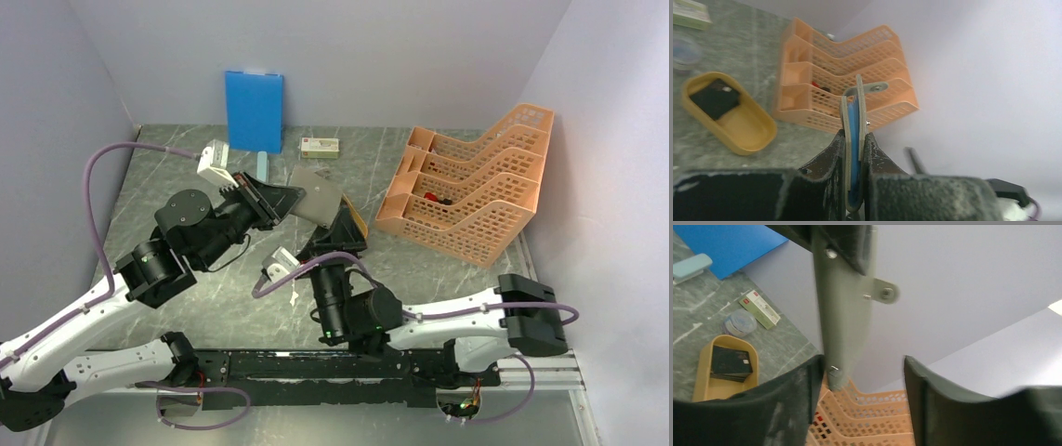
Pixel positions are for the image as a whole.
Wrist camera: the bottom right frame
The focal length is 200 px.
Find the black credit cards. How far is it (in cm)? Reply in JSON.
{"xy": [730, 363], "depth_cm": 41.1}
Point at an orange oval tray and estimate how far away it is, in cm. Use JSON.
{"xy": [703, 372], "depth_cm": 35.8}
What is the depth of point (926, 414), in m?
0.100
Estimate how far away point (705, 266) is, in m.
0.459
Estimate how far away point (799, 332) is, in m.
0.757
